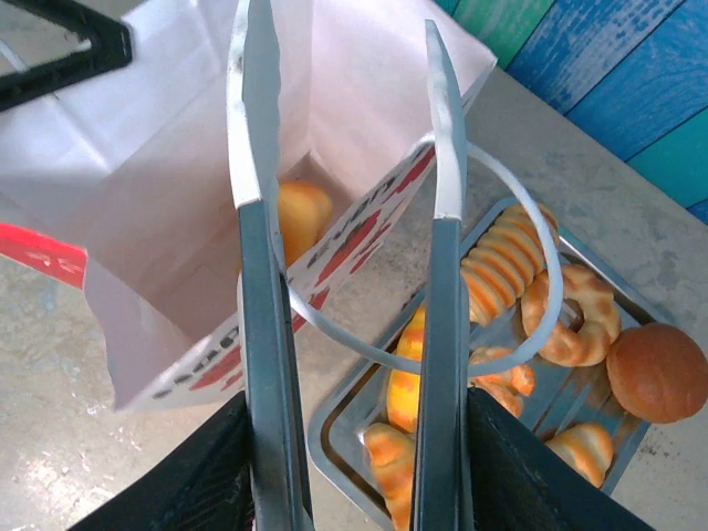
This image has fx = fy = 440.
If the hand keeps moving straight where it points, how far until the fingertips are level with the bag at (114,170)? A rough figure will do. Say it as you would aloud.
Fifteen centimetres.
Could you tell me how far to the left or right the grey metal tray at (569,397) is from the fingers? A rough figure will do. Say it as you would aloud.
Right by twenty-one centimetres.
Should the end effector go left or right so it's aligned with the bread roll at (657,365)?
Right.
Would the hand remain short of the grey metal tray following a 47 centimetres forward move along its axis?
No.
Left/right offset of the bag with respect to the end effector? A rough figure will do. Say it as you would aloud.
Left by thirteen centimetres.
